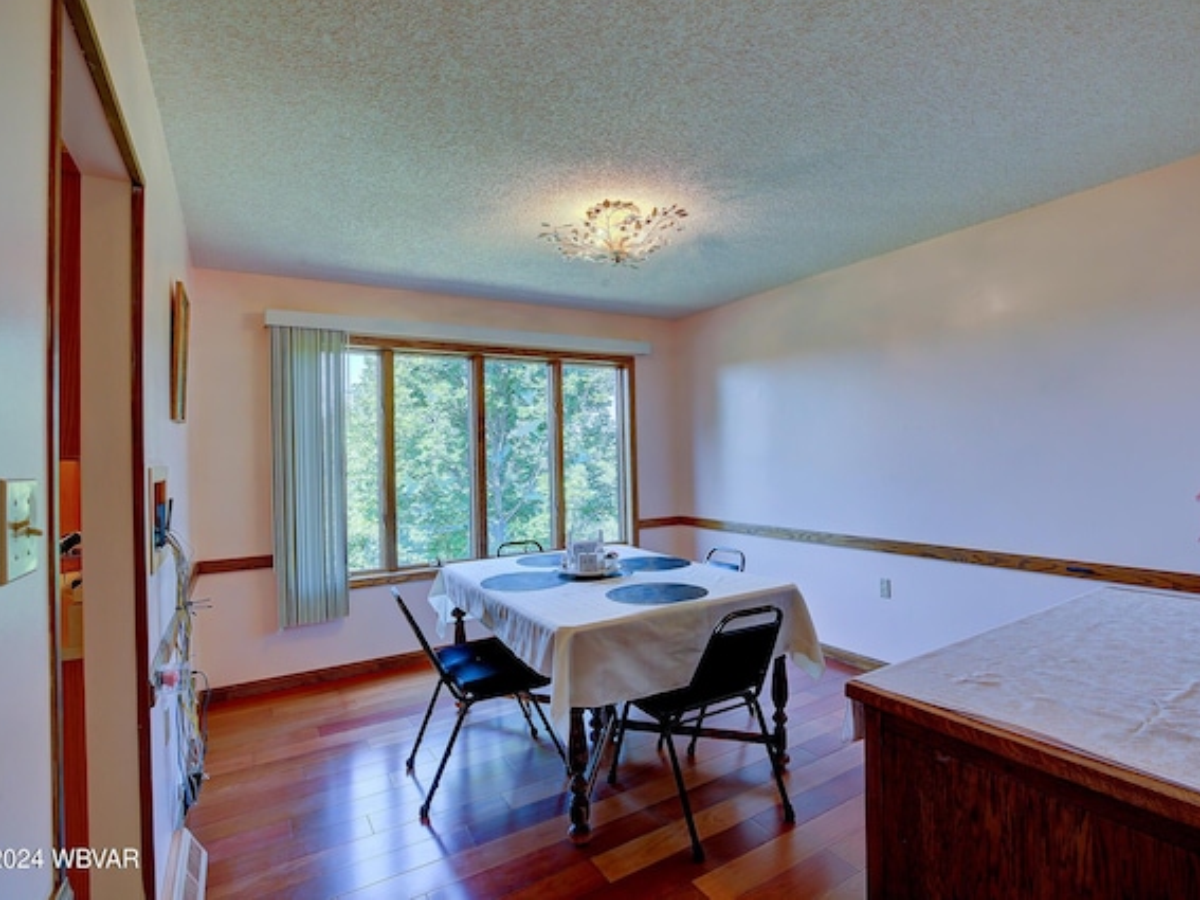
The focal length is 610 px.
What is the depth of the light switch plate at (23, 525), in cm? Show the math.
Edge pixels: (19, 478), (18, 580)
True size ~ 11.4 cm
Apparent size = sqrt((19 - 18)**2 + (580 - 478)**2) = 102 px
Distance = focal length * true size / apparent size = 610 * 11.4 / 102 = 68.2 cm
